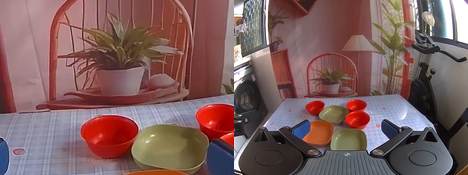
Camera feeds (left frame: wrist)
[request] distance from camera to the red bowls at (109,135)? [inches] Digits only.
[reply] 26.0
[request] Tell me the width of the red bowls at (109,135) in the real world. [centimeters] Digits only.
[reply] 11.2
